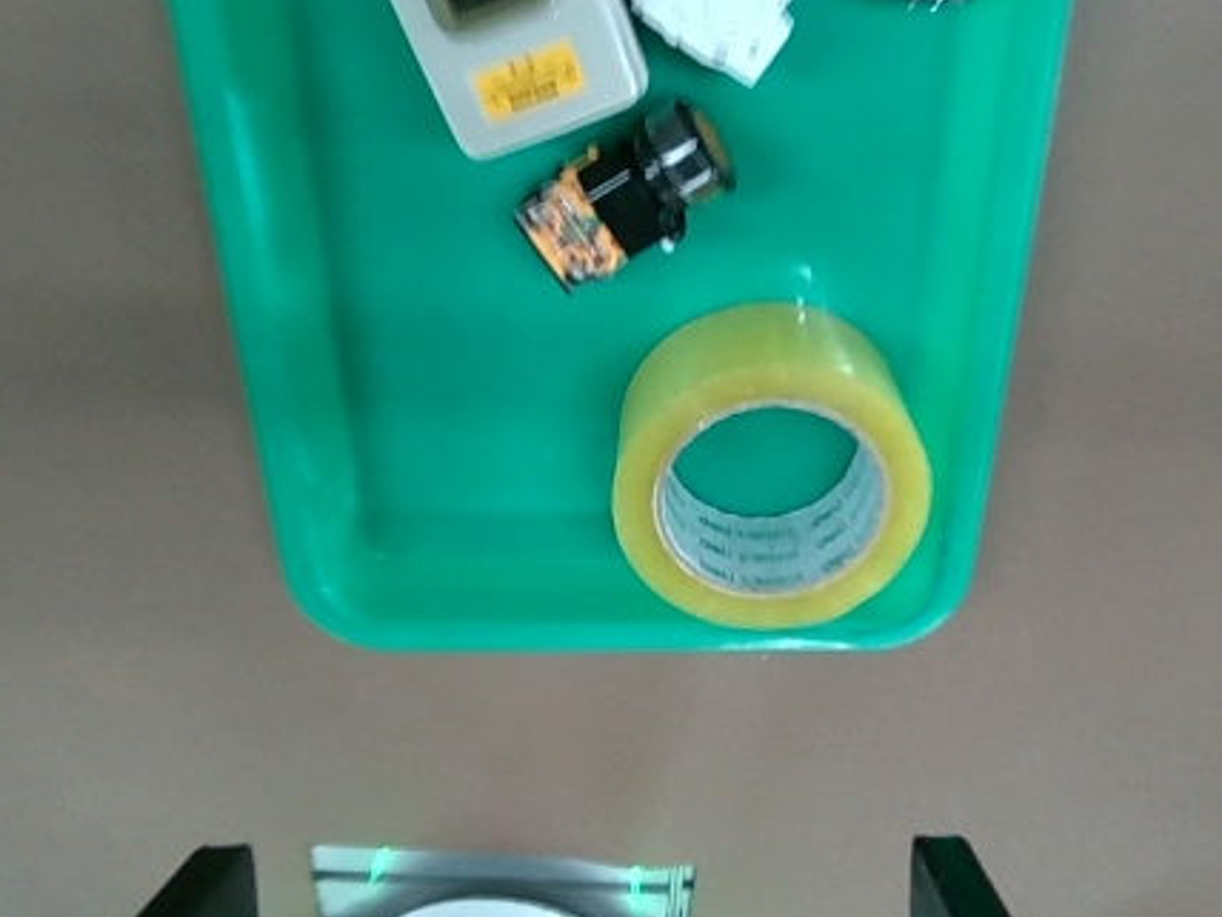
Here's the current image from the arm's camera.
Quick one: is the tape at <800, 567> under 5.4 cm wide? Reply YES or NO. NO
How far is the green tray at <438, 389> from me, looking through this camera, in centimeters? The depth is 41.6 cm.
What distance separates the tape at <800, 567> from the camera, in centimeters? The tape at <800, 567> sits about 41.4 cm away.
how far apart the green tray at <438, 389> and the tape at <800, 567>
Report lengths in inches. About 6.0 in apart.
